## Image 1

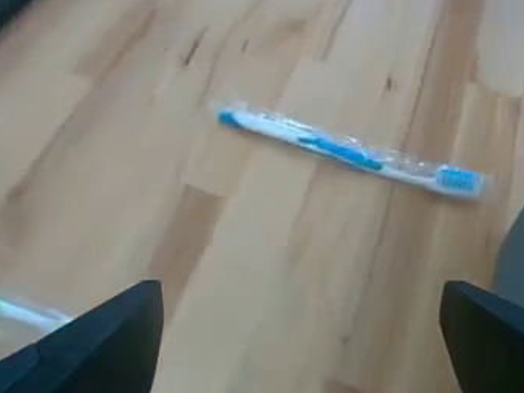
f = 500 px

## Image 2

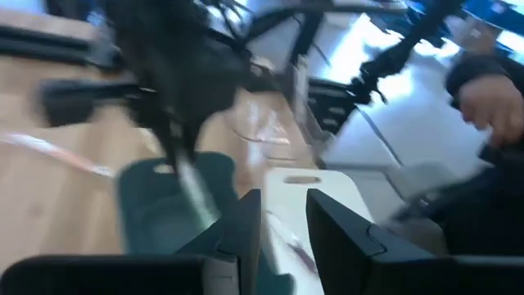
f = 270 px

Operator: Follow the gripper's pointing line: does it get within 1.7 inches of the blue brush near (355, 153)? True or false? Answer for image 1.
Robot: false
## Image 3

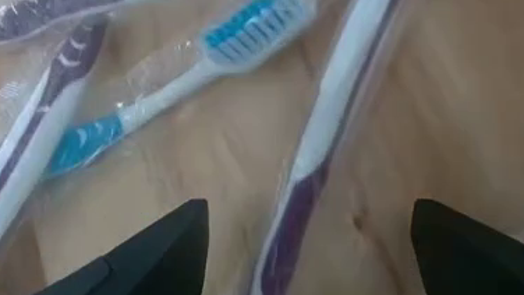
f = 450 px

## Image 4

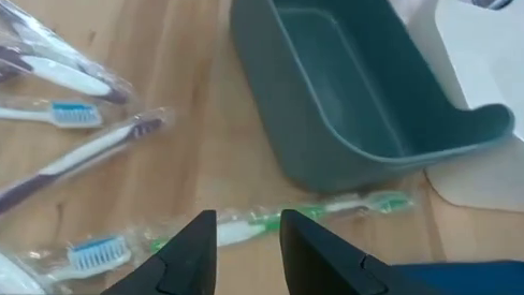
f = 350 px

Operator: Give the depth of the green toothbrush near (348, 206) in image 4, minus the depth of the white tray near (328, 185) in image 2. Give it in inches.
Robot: -6.3 inches
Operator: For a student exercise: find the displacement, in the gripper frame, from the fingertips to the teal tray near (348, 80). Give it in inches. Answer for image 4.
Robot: 4.0 inches right, 0.6 inches up and 8.5 inches forward
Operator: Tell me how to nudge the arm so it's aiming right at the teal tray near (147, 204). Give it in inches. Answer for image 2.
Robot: 6.4 inches left and 5.1 inches down
